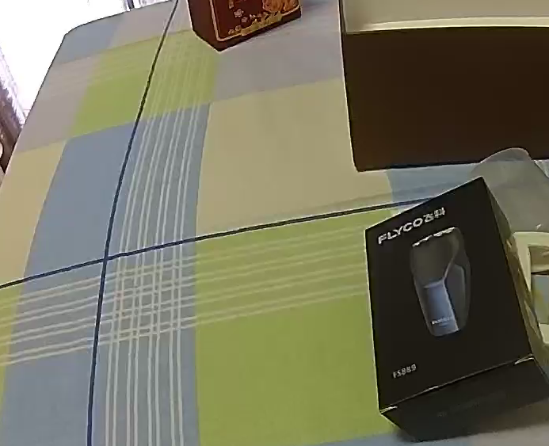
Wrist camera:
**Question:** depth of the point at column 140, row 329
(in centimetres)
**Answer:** Roughly 37.5 cm.

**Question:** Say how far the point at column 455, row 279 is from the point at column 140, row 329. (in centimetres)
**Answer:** Roughly 20.5 cm.

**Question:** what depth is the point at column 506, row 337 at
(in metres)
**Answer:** Roughly 0.242 m.

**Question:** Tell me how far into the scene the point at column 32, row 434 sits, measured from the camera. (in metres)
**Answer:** Roughly 0.336 m.

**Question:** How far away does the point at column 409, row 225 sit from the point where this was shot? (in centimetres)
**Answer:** Roughly 32.6 cm.

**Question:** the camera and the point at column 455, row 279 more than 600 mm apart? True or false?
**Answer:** False.

